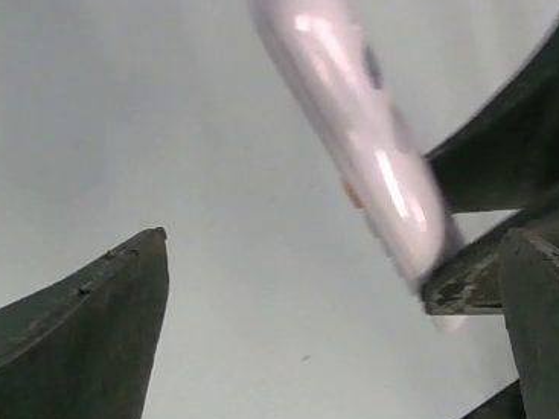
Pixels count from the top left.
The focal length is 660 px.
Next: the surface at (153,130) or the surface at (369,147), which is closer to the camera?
The surface at (369,147).
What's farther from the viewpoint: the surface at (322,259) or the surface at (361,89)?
The more distant is the surface at (322,259).
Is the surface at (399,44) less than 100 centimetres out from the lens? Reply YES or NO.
YES.
